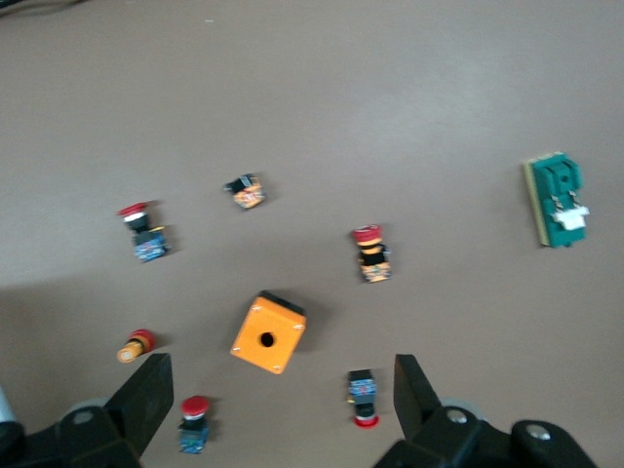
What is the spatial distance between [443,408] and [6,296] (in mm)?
674

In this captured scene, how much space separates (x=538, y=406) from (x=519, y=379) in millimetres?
55

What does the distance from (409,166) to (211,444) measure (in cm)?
52.4

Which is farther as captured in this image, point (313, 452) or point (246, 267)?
point (313, 452)

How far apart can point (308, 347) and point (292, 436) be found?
15.3cm

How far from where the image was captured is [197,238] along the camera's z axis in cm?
53.9

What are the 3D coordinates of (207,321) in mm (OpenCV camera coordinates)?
(-160, 123, 560)

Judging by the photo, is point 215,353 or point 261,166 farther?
point 215,353

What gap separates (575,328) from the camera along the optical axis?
0.550 metres

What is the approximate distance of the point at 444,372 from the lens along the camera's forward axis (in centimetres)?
56.7

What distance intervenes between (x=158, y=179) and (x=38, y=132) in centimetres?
17.7

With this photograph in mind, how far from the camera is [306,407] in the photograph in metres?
0.582

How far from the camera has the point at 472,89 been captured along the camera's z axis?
497 mm

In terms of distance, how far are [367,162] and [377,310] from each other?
213mm

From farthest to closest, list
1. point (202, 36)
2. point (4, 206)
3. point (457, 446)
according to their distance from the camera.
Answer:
1. point (4, 206)
2. point (202, 36)
3. point (457, 446)

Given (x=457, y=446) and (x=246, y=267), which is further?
(x=246, y=267)

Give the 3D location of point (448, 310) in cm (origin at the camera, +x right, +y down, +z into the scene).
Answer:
(19.6, 10.5, 55.0)

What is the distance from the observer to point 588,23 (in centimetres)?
48.0

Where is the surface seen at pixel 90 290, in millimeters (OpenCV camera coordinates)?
(-333, 77, 556)

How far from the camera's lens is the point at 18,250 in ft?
1.799

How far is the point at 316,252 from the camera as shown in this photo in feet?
1.767

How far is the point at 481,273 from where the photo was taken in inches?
21.22

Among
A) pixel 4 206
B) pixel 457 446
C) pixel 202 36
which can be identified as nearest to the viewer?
pixel 457 446
